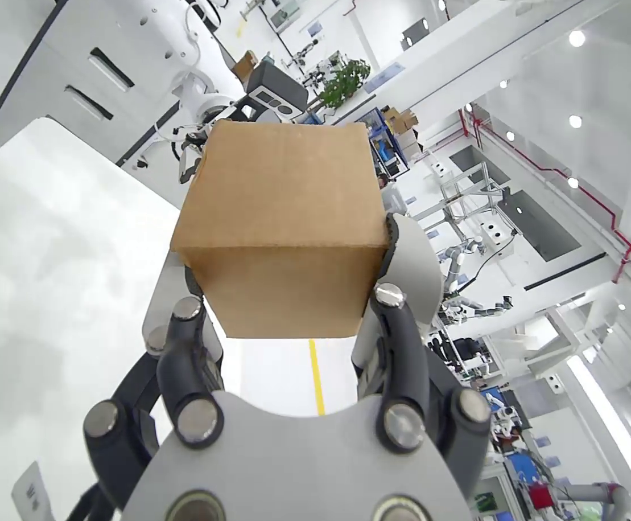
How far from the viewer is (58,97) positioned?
27.05 inches

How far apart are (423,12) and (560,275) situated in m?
6.476

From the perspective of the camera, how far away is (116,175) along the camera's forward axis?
0.578 m

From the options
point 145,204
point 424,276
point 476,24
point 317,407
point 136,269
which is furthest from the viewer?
point 476,24

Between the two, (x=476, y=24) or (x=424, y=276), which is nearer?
(x=424, y=276)

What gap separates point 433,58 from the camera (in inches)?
155.52

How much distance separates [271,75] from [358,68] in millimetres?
4766

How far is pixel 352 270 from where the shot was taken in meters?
0.110

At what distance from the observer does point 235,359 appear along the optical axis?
0.665 metres

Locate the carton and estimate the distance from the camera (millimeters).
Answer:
(280, 220), 101 millimeters

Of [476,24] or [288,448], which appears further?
[476,24]

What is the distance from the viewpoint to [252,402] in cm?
153.5

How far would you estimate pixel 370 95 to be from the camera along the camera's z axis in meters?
4.252

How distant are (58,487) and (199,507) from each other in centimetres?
46.1

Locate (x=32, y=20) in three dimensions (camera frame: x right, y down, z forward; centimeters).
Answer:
(-162.9, -137.2, 124.4)

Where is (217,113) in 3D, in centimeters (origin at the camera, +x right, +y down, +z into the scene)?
(-13.8, -19.9, 35.1)

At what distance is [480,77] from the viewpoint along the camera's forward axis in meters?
4.290

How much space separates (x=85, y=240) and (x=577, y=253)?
8229 mm
